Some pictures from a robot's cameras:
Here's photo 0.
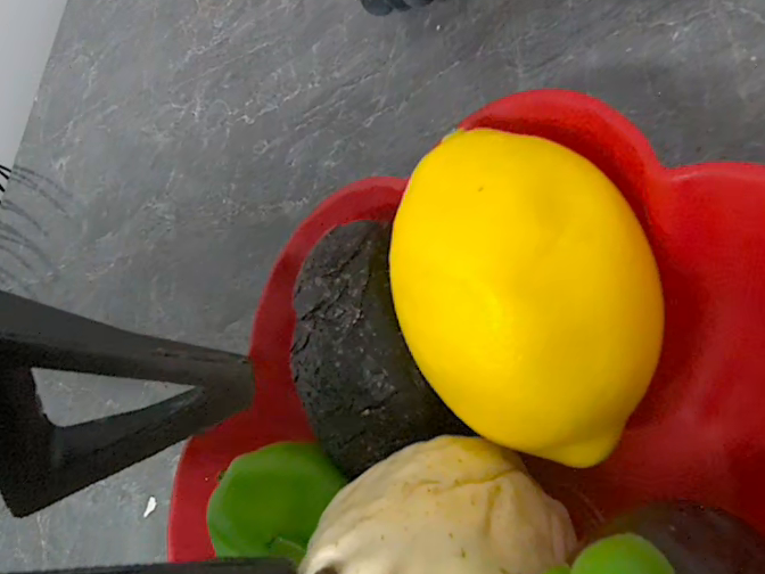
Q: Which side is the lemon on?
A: right
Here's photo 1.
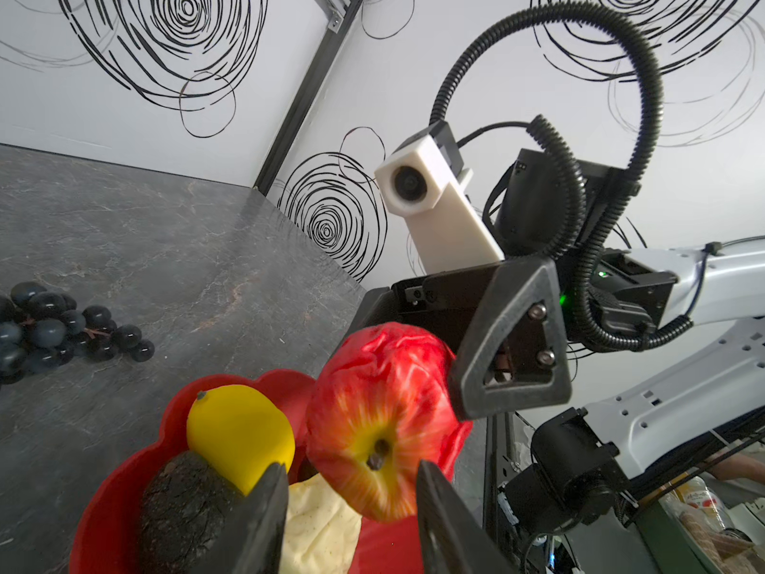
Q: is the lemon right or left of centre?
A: left
